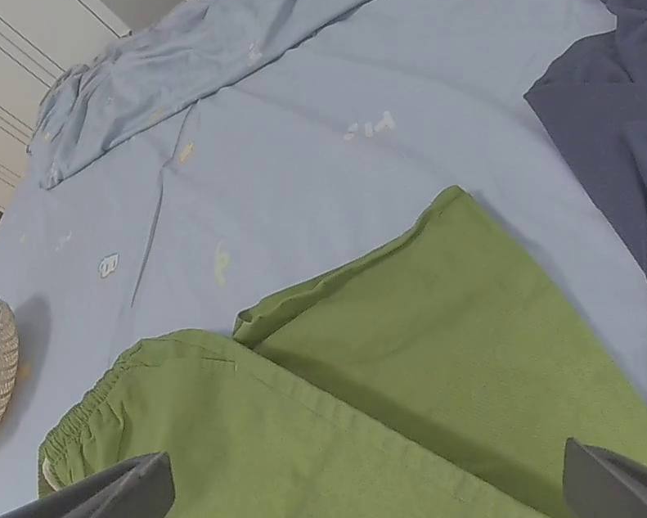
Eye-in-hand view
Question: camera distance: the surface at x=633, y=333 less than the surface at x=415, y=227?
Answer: Yes.

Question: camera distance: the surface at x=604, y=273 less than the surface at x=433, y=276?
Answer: Yes.

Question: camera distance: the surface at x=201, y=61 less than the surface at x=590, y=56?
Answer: No.

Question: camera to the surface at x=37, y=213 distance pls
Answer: 885 millimeters.

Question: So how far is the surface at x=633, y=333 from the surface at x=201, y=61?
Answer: 677 millimeters.

